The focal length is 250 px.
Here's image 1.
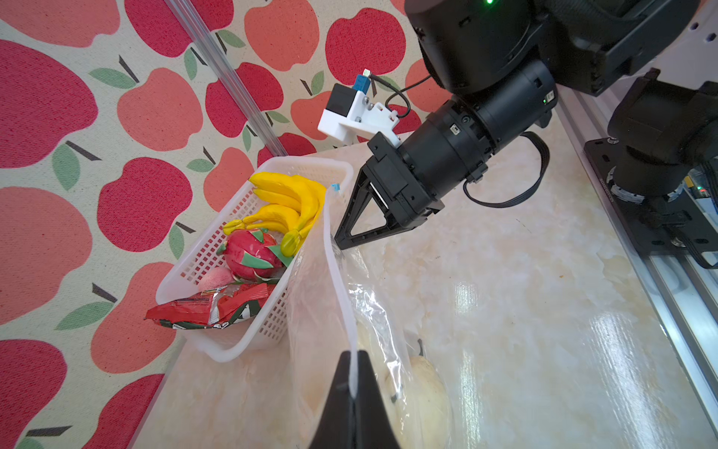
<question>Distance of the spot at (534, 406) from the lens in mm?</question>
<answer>265</answer>
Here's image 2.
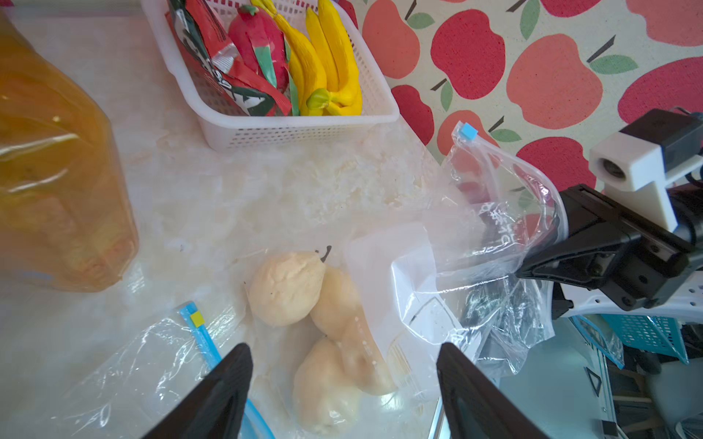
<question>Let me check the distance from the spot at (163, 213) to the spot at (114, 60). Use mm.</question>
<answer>207</answer>
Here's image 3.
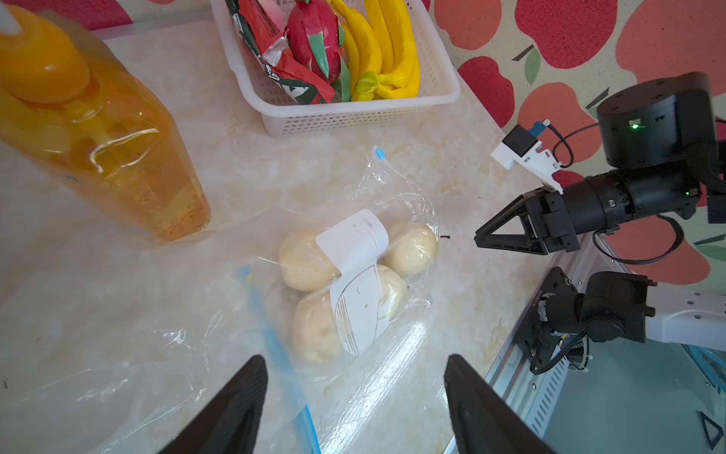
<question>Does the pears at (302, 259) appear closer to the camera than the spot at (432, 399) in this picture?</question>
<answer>Yes.</answer>
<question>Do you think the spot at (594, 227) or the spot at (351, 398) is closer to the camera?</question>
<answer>spot at (594, 227)</answer>
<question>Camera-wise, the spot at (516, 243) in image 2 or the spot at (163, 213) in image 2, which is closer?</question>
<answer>spot at (516, 243) in image 2</answer>
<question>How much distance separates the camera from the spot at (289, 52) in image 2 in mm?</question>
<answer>385</answer>
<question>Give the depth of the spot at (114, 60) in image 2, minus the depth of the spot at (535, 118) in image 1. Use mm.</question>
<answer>168</answer>
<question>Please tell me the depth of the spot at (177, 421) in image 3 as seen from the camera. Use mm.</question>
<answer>262</answer>
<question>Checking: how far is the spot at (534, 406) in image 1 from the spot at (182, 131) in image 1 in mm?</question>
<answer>761</answer>
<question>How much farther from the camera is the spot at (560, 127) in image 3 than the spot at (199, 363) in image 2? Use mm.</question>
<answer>337</answer>
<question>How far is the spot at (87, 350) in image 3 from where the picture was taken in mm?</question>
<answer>254</answer>
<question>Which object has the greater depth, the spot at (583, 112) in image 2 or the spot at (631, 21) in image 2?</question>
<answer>spot at (583, 112) in image 2</answer>
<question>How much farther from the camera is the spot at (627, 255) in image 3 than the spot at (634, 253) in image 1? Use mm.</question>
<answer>309</answer>
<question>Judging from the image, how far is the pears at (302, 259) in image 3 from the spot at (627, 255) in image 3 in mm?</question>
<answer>794</answer>
